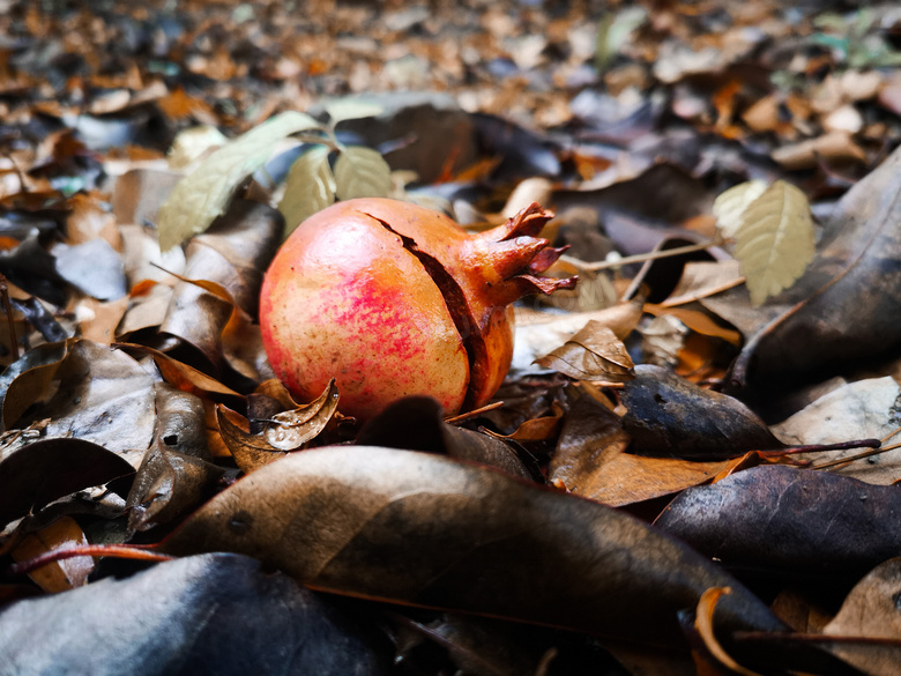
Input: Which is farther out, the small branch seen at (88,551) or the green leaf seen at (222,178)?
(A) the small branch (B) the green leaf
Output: B
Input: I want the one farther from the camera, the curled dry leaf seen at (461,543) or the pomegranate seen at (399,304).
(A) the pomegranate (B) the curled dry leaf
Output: A
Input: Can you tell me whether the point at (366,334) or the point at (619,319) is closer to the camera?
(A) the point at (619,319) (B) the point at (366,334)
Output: B
